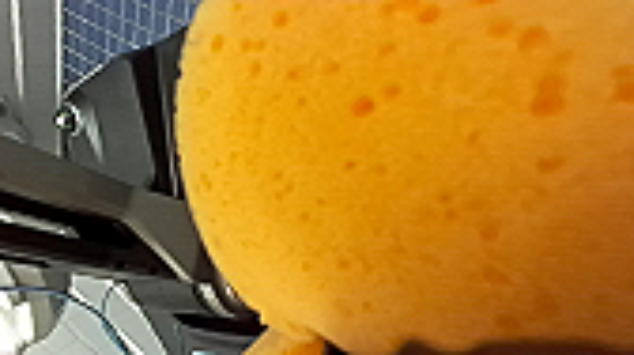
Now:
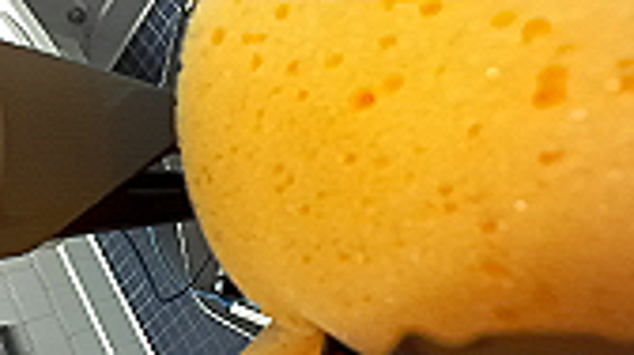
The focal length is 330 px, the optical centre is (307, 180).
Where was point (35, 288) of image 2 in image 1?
out of view
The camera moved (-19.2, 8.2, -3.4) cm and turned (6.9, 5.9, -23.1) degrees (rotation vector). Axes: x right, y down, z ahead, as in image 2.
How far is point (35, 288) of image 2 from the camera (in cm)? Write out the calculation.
In image 1: out of view, so can't triangulate
Estimated depth ≈ 97.8 cm
